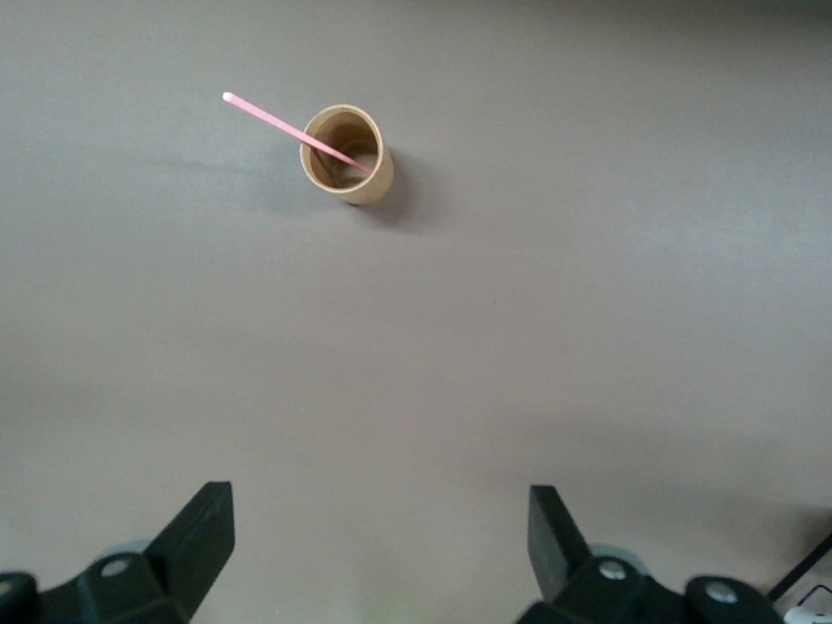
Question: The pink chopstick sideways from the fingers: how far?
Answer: 86 millimeters to the left

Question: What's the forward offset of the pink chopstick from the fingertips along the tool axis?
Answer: 338 millimeters

